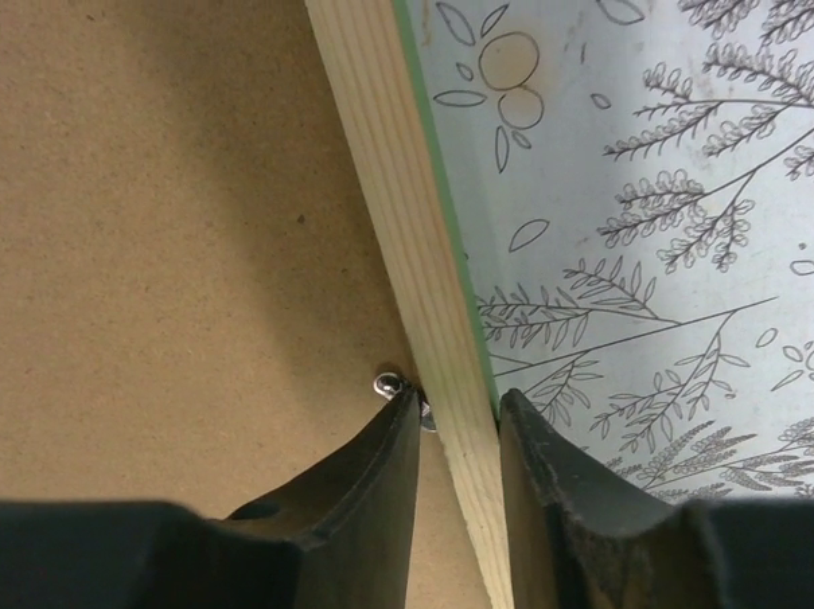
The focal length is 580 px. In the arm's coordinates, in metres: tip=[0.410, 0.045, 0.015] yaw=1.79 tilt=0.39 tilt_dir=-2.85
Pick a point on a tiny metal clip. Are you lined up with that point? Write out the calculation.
Tiny metal clip: at (390, 377)
Spot straight below the gripper: (458, 400)
Error right in the image ≈ -0.019 m
Error up in the image ≈ 0.002 m
Image right, in the arm's axes = (cos(yaw), sin(yaw)) = (cos(1.79), sin(1.79)) = (-0.217, 0.976)
Image up, in the arm's axes = (-sin(yaw), cos(yaw)) = (-0.976, -0.217)
Move = error right · image right + error up · image up = -0.019 · (-0.217, 0.976) + 0.002 · (-0.976, -0.217) = (0.002, -0.019) m
Goal = tip + move = (0.410, 0.045) + (0.002, -0.019) = (0.412, 0.026) m
Distance to move = √(0.002² + (-0.019)²) = 0.019 m
Lined up (within 0.02 m)? 0.019 < 0.02, so yes
